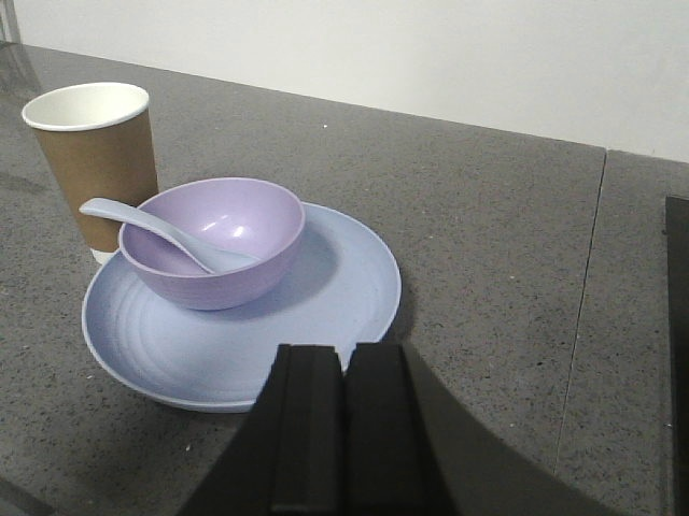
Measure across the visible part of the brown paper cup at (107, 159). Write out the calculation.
Real size ≈ 7.5 cm
Endpoints: (58, 185), (151, 138)
Size in pixels = √((151 - 58)² + (185 - 138)²) = 104 px
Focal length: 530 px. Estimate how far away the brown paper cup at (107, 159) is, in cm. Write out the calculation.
Distance = focal length × real size / size in pixels = 530 × 7.5 / 104 = 38.2 cm
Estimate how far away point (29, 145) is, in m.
0.63
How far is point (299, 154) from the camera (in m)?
0.62
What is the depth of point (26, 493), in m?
0.28
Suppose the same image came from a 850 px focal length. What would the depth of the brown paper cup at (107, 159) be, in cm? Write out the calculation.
Distance = focal length × real size / size in pixels = 850 × 7.5 / 104 = 61.3 cm
